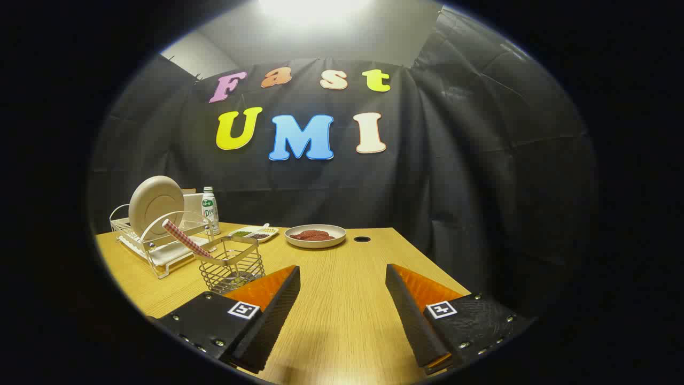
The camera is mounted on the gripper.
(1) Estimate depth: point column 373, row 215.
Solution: I'd estimate 87.9 centimetres.
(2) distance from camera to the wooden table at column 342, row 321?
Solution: Roughly 17.3 centimetres from the viewpoint.
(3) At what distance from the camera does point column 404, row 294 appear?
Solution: Maybe 9.3 centimetres.
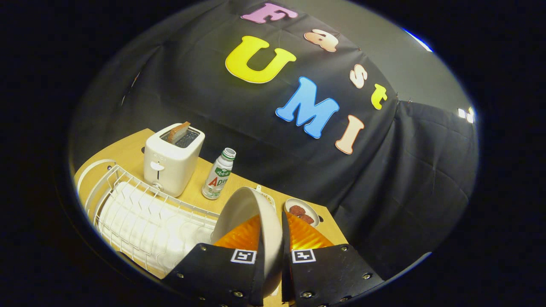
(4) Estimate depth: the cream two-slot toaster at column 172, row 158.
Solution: I'd estimate 24.3 centimetres.
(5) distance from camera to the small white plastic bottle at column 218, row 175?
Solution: Roughly 34.4 centimetres from the viewpoint.
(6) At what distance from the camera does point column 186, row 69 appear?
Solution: Maybe 43.6 centimetres.
